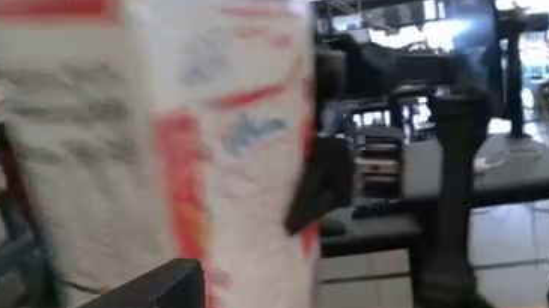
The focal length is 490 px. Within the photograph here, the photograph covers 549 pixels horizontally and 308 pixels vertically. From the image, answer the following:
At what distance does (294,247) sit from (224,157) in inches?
4.90

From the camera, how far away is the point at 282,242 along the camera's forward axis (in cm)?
31.1

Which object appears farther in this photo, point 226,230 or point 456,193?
point 456,193

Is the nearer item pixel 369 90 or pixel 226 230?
pixel 226 230

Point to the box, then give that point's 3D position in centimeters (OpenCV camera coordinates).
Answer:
[146, 137], at (-4.6, -0.6, 18.7)

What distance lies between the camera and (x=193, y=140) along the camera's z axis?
0.675 feet

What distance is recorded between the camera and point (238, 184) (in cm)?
24.4

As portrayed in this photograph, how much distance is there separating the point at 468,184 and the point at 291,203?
1.358 feet

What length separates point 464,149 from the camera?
64.0 cm

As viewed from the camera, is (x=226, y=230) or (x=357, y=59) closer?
(x=226, y=230)

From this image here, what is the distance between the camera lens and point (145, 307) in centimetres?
8.2

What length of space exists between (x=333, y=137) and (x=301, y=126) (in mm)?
32

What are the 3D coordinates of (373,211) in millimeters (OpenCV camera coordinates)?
(262, 150, 1252)

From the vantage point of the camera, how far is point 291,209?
1.047 feet

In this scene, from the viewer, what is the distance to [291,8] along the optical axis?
30.4 centimetres

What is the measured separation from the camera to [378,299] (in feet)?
8.479

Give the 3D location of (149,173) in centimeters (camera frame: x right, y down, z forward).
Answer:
(-4.6, 0.8, 19.0)

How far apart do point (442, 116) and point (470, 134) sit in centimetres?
4.4
